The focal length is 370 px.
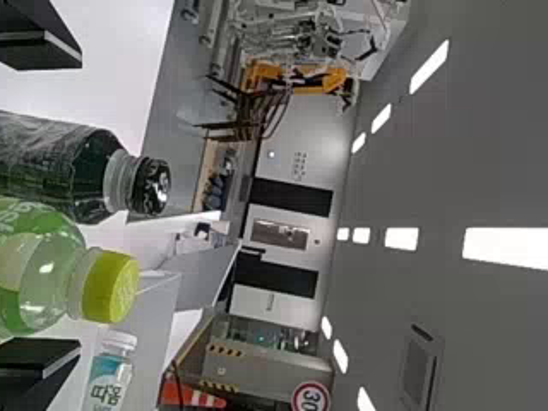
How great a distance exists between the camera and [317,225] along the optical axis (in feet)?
25.17

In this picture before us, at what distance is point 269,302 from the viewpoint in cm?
732.7

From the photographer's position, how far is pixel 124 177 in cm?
20.9

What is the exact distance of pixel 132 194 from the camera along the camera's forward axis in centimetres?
20.8

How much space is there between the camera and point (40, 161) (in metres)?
0.19

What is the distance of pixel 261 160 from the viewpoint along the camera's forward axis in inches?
287.52

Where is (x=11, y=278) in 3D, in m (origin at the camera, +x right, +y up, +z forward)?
(-0.098, -0.027, 0.134)

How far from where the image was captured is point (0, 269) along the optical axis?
13.3 centimetres

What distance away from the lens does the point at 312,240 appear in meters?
7.65

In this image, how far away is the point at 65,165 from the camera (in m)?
0.20
